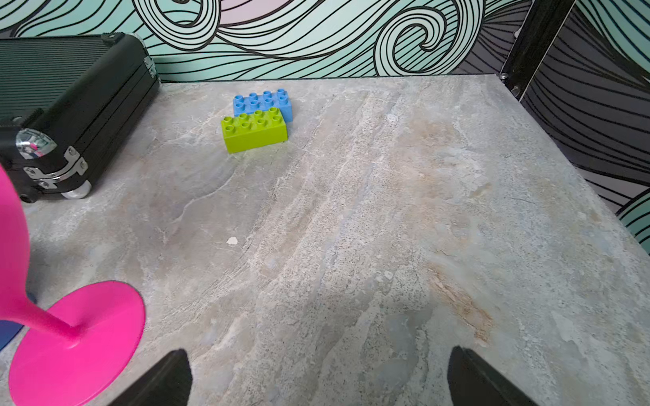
(1) If I'm looking through this camera, how far away is the spot at pixel [574, 1]?
Solution: 0.351 metres
(2) Say the depth of the spot at pixel [360, 127].
Solution: 0.327 metres
(3) What is the distance between the camera and the spot at pixel [215, 124]?
Solution: 0.324 metres
(4) Is the spot at pixel [185, 65] nearer the camera than the spot at pixel [491, 247] is?
Solution: no
